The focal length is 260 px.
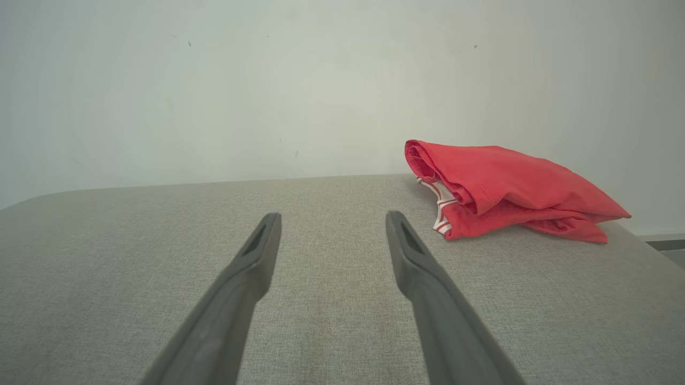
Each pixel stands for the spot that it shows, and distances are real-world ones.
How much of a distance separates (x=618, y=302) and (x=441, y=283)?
25.1 cm

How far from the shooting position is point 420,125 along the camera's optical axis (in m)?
0.588

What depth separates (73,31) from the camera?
1.668 feet

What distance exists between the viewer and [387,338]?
19.4cm

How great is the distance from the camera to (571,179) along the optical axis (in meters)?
0.294

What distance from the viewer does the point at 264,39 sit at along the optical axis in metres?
0.517

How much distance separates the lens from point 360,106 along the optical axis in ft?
1.874

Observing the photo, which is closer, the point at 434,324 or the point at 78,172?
the point at 434,324

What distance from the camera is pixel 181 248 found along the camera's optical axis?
0.287m

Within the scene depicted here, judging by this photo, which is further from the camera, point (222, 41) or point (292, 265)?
point (222, 41)

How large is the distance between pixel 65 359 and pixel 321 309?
7.78 inches

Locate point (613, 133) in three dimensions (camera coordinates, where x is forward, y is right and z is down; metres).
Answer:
(0.583, 0.622, -0.181)

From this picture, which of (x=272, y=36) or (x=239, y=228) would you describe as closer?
(x=239, y=228)

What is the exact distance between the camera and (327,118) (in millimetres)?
584

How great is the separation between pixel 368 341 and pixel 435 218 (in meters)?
0.183

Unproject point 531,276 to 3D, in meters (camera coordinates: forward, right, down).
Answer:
(0.238, 0.173, 0.060)

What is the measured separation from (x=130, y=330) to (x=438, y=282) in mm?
248
